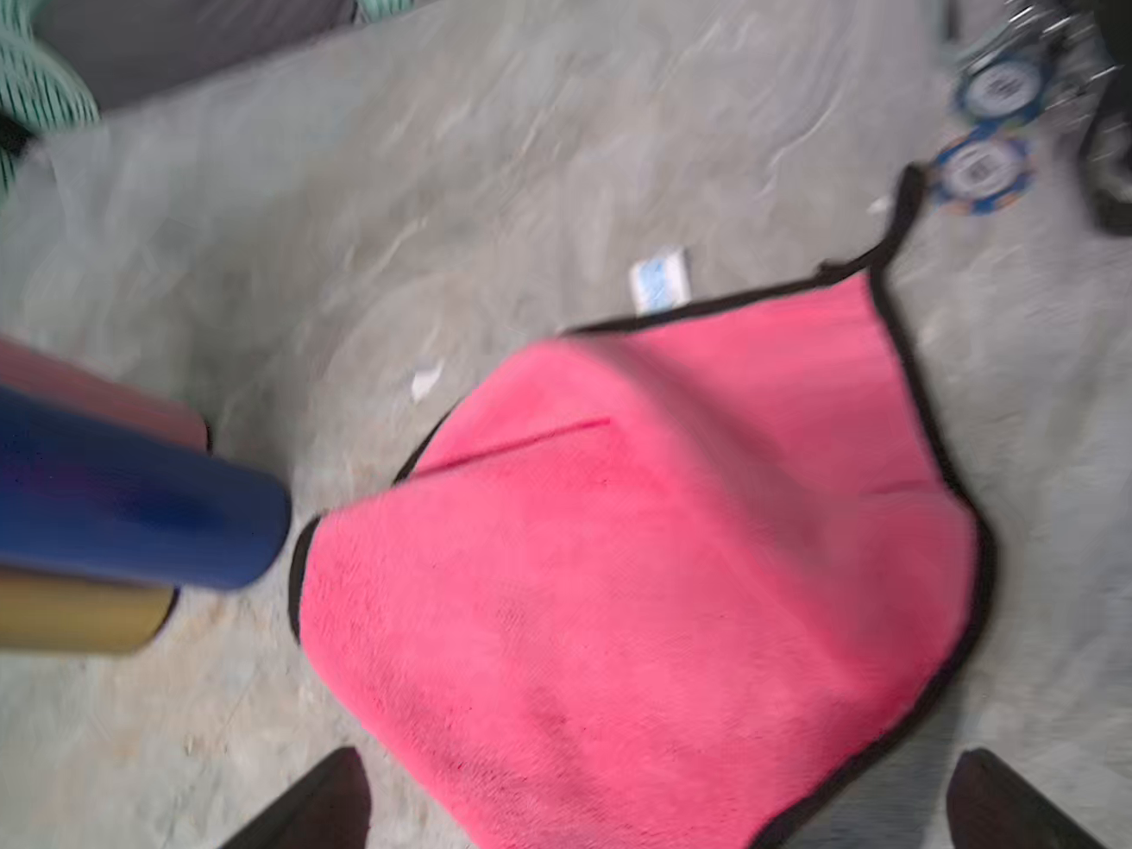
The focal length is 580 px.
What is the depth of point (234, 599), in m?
0.33
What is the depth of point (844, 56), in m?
0.30
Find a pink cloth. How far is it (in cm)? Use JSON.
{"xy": [646, 603], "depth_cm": 23.6}
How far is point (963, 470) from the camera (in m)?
0.22
